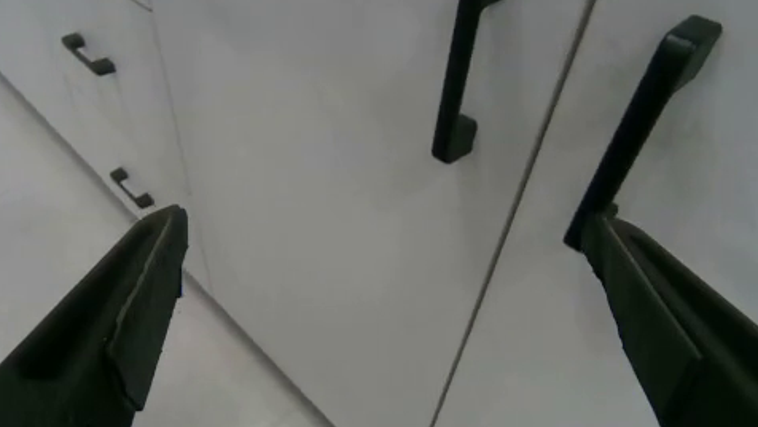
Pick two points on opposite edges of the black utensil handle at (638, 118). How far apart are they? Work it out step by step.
True size ≈ 9.3 cm
Opposite edges: (570, 223), (704, 18)
Size in the image = √((704 − 570)² + (223 − 18)²) = 245 px
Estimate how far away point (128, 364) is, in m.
0.093
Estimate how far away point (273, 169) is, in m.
0.443
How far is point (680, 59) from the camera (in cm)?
17.3
